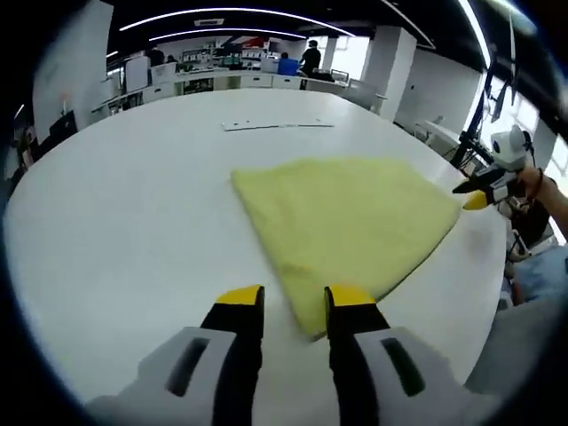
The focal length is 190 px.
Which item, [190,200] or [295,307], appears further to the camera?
[190,200]

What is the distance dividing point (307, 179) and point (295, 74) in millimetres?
2536

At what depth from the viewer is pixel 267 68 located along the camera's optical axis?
216.4 centimetres

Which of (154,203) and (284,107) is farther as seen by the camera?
(284,107)

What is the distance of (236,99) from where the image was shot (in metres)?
0.585

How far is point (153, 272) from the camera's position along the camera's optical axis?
0.438 feet

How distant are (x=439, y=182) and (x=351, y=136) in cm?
26.4

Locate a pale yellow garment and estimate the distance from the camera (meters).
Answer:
(351, 222), 0.210 meters

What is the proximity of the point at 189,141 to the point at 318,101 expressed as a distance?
0.609m

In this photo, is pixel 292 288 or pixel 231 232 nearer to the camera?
pixel 292 288

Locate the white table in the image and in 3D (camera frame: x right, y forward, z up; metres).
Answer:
(133, 231), at (-0.183, 0.157, -0.025)

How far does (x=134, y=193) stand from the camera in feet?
0.641

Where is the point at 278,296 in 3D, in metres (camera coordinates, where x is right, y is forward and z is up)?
(-0.012, 0.142, -0.072)

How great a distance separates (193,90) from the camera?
339.9cm

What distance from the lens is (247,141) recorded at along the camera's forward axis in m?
0.333

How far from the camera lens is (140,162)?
0.249 m

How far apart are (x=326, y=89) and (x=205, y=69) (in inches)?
133.49

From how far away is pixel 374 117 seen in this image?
2.317 feet

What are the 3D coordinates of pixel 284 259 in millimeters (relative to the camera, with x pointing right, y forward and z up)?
(-7, 164, -45)
